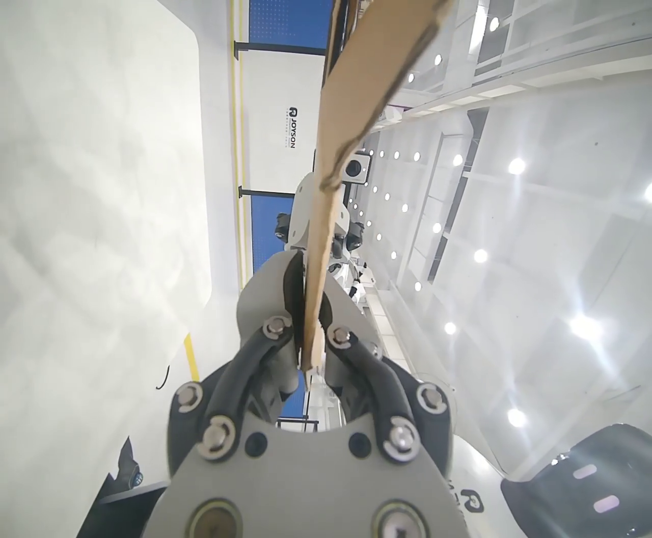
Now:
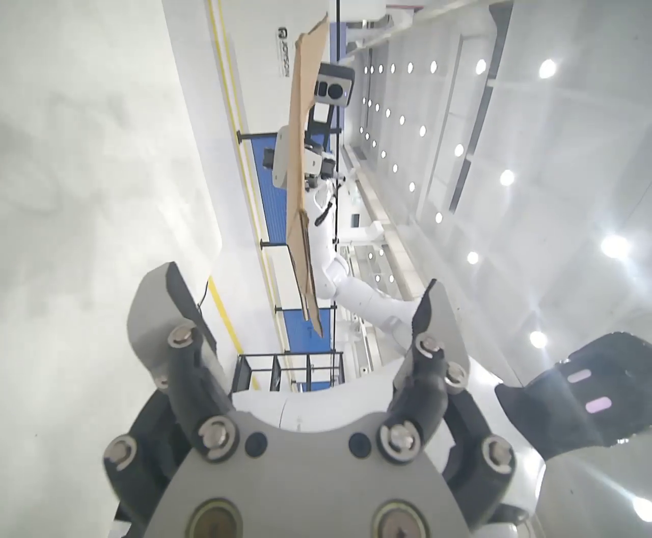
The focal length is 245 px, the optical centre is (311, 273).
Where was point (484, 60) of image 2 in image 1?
[460, 155]
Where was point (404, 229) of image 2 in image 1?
[385, 294]
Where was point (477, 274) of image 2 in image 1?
[454, 345]
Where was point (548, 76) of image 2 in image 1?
[518, 172]
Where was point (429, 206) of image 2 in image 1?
[409, 275]
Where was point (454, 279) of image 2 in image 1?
[431, 348]
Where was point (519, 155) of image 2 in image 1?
[491, 237]
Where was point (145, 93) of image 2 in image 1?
[169, 145]
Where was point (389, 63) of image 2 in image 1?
[379, 150]
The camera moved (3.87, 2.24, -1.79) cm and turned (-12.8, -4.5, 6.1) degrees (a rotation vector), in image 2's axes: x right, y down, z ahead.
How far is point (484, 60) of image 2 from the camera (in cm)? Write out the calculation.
Match in image 1: (460, 155)
Lens distortion: too large to triangulate
Estimated depth ≈ 391.7 cm
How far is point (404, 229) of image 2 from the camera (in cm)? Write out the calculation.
Match in image 1: (385, 294)
Lens distortion: small
Corrected for the turn = (385, 294) rotated by (12.8, 4.5, -6.1) degrees = (406, 229)
Disparity in x = 406 − 404 = 2 px, too small to triangulate
Estimated depth ≈ 637.9 cm
